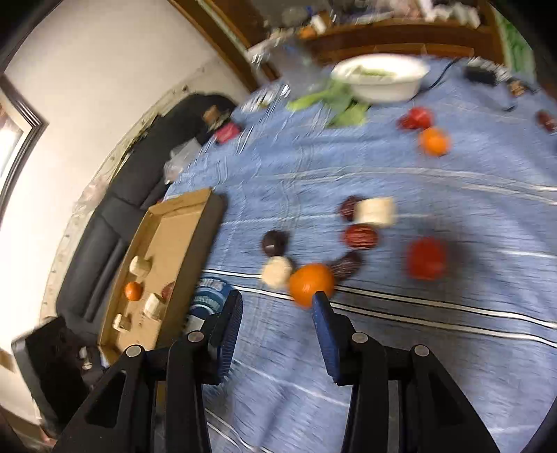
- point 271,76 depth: 39 in
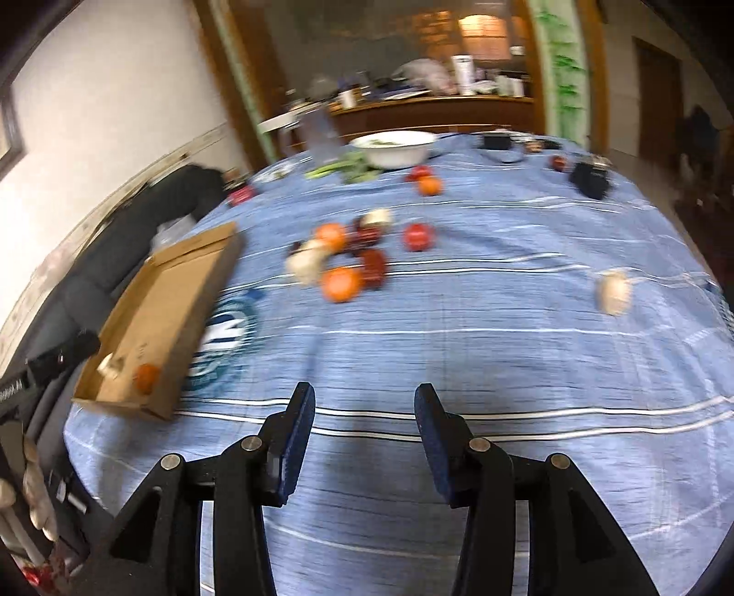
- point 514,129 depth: 28 in
